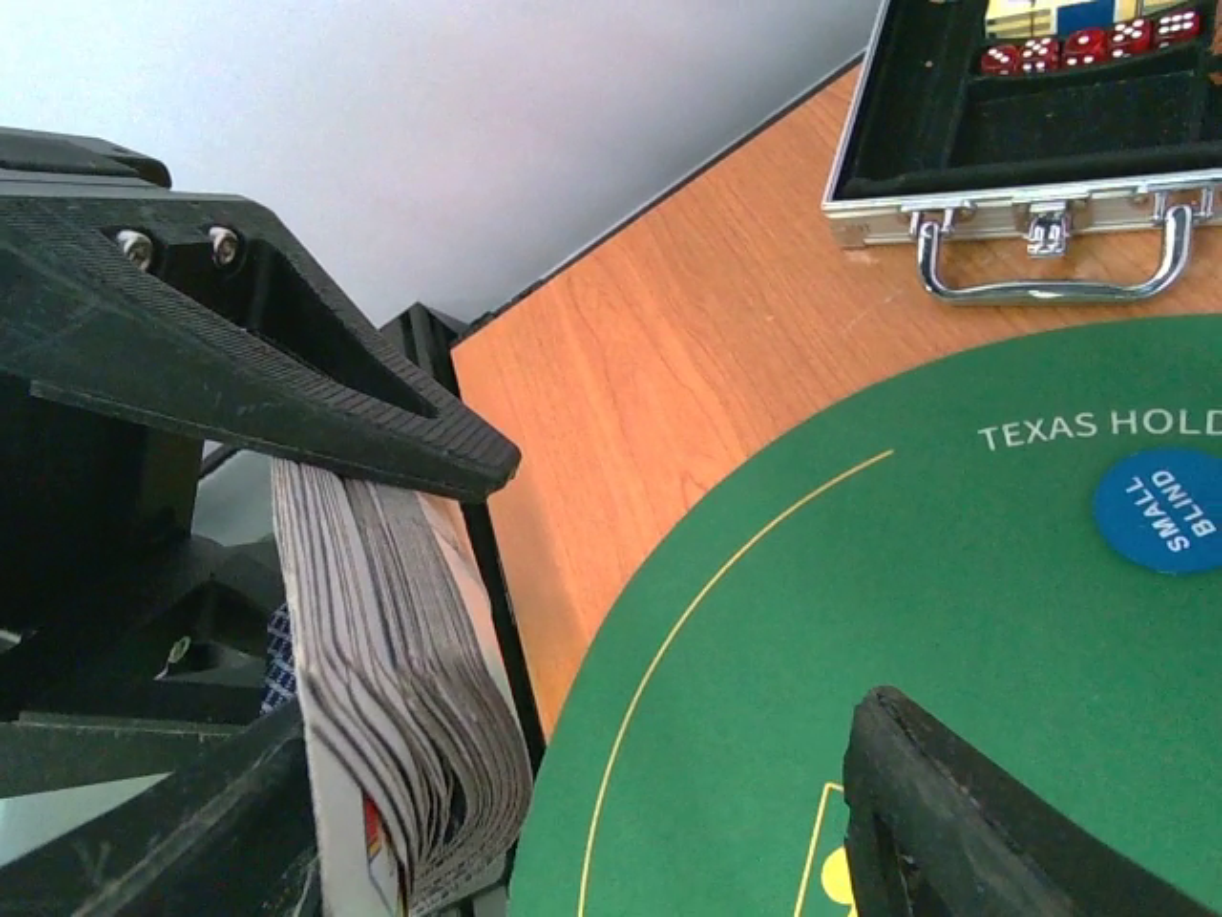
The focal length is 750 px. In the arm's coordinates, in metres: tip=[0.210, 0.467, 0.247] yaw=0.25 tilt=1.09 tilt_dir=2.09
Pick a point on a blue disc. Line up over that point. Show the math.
Blue disc: at (1159, 497)
Where the gripper would land: (924, 833)
Error right in the image ≈ 0.107 m
Error up in the image ≈ 0.107 m
Image right, in the arm's axes = (cos(yaw), sin(yaw)) = (cos(0.25), sin(0.25)) = (0.969, 0.247)
Image up, in the arm's axes = (-sin(yaw), cos(yaw)) = (-0.247, 0.969)
Move = error right · image right + error up · image up = 0.107 · (0.969, 0.247) + 0.107 · (-0.247, 0.969) = (0.077, 0.130) m
Goal = tip + move = (0.210, 0.467) + (0.077, 0.130) = (0.287, 0.597) m
Distance to move = √(0.077² + 0.130²) = 0.151 m
Lined up already (within 0.02 m)? 0.151 ≥ 0.02, so no
